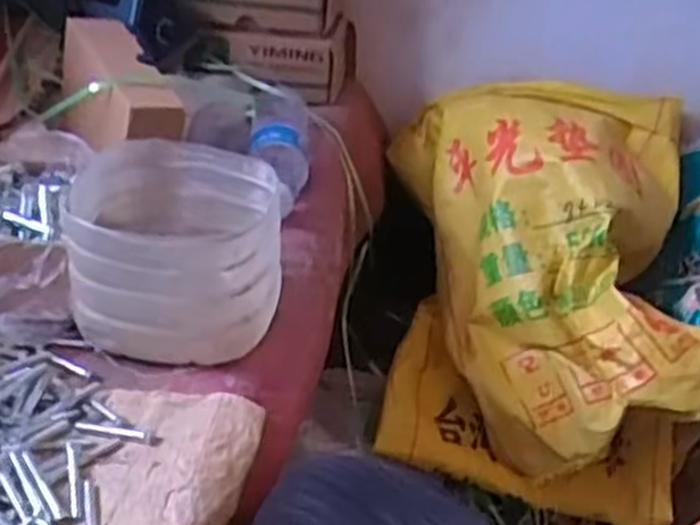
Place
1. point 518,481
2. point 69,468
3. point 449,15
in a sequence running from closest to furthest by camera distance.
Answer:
point 69,468
point 518,481
point 449,15

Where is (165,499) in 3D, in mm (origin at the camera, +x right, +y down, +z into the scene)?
(-117, 151, 546)

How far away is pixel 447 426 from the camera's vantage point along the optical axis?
3.377 feet

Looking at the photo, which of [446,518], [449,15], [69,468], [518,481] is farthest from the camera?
[449,15]

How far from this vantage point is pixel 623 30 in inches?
47.11

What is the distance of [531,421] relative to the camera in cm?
98.0

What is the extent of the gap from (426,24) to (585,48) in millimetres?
231

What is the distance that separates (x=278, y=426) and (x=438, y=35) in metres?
0.728

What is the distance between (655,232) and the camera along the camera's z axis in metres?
1.064

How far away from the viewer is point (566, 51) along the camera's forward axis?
4.056 feet

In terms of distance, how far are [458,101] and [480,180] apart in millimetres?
134

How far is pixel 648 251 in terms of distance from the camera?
1087 millimetres

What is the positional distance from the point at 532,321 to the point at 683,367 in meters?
0.172

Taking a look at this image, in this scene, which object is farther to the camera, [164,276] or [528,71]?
[528,71]

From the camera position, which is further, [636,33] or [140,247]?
[636,33]

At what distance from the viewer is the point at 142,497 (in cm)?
54.9

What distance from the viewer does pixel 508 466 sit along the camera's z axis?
989 mm

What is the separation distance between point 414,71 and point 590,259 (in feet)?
1.438

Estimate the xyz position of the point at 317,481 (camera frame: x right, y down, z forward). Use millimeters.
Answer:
(-20, 134, 520)

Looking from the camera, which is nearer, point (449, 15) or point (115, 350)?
point (115, 350)

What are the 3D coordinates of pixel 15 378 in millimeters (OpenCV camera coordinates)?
(-235, 82, 614)

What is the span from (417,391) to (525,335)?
5.98 inches

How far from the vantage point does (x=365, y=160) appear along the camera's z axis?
1.110m
